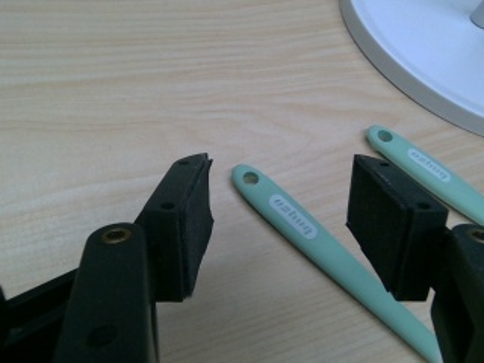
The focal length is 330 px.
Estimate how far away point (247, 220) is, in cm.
14.2
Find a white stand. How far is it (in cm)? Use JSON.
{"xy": [481, 58], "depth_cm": 21.7}
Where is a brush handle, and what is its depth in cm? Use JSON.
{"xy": [268, 198], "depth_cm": 14.1}
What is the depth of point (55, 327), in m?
0.063
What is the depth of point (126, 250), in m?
0.067
